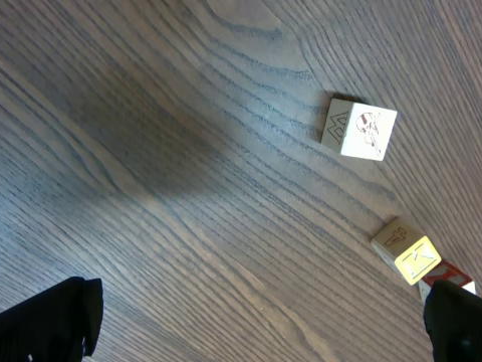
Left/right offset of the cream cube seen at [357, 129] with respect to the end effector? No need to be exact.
right by 6 centimeters
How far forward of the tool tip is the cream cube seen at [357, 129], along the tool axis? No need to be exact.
11 centimeters
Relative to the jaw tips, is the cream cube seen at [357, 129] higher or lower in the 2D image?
higher
